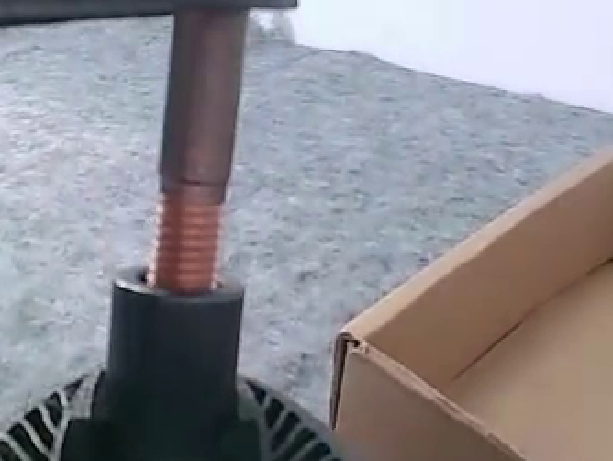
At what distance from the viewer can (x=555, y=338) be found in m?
0.260

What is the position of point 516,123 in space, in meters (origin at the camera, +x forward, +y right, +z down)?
(0.427, 0.104, -0.053)

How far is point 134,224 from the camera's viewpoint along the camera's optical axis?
31.4cm

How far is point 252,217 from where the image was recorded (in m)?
0.325

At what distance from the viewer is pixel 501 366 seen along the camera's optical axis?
24.7cm

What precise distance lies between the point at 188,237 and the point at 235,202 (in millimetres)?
228

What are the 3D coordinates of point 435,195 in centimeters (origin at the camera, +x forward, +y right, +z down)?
(35.1, 5.3, -1.5)

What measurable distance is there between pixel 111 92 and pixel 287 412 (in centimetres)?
36.5

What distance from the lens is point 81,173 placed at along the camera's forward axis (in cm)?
35.4

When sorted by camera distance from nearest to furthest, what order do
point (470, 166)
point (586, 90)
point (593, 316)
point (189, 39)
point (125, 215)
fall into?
point (189, 39) < point (593, 316) < point (125, 215) < point (470, 166) < point (586, 90)

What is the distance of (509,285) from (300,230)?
9.4cm

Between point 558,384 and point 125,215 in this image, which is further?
point 125,215

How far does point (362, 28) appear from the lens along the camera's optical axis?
512 mm

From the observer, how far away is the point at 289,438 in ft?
0.354

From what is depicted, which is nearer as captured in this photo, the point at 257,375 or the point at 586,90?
the point at 257,375

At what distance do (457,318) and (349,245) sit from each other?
0.287 ft

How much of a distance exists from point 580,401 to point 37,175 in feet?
0.765

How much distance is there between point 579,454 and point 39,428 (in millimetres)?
154

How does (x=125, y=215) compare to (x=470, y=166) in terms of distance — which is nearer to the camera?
(x=125, y=215)

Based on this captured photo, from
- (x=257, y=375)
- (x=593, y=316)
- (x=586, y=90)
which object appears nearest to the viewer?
(x=257, y=375)

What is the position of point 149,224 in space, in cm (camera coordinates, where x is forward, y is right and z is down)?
(31.5, -6.1, -0.2)

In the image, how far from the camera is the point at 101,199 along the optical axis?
333 millimetres

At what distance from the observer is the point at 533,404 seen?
0.763 ft
